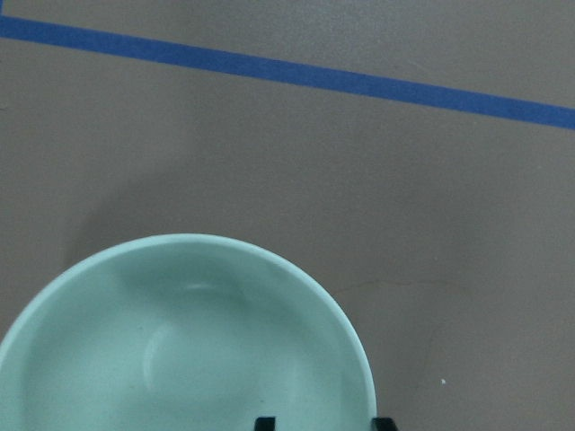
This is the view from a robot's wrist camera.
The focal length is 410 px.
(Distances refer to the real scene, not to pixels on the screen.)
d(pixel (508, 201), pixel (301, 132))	0.107 metres.
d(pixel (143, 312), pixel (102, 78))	0.110 metres.
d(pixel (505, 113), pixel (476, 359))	0.122 metres.
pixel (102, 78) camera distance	0.193 metres.
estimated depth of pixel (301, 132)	0.198 metres.
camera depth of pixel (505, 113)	0.201 metres.
